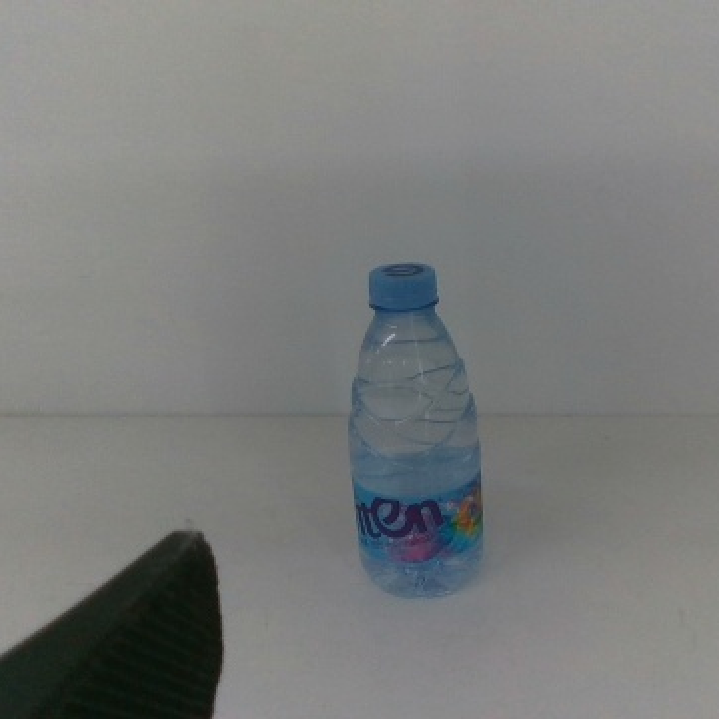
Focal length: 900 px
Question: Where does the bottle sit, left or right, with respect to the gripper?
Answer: left

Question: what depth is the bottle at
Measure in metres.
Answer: around 0.42 metres

